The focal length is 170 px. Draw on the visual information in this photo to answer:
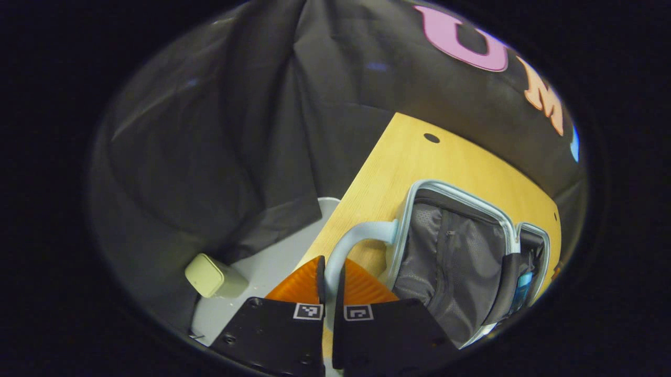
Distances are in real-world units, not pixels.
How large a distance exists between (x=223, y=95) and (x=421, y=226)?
0.533 m

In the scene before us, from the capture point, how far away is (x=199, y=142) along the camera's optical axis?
12.05 inches

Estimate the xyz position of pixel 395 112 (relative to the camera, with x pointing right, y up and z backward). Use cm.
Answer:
(21.5, 32.2, -50.6)

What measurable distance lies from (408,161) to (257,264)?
0.826 meters

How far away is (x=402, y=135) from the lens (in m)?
0.410

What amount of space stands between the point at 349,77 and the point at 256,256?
978mm

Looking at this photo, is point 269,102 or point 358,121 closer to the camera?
point 269,102

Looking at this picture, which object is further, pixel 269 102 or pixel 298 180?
pixel 298 180

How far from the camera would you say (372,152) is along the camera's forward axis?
1.172 ft

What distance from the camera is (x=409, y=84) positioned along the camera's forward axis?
38.8 centimetres

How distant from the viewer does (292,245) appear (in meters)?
0.810

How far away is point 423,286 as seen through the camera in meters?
0.154

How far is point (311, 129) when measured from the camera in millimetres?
638

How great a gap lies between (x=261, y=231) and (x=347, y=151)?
0.577m

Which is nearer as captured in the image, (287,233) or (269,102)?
(269,102)

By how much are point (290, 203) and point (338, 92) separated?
60.3 cm

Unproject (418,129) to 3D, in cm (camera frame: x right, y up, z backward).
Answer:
(25.7, 22.0, -44.1)

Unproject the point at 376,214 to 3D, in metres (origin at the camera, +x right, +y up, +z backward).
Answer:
(0.064, -0.039, -0.252)

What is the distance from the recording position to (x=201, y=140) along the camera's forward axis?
1.008 ft

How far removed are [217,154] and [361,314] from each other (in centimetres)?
50.4

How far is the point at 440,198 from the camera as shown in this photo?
0.667ft
